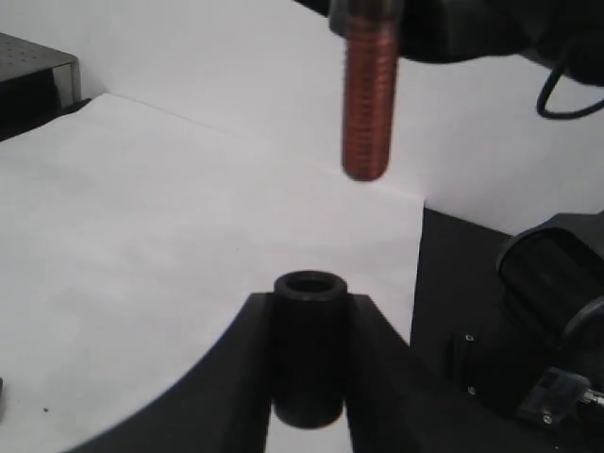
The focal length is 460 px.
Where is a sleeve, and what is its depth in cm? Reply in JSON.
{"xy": [310, 349], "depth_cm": 10.5}
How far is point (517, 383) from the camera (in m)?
0.435
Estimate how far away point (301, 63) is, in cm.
70.6
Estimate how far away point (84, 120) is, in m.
0.724
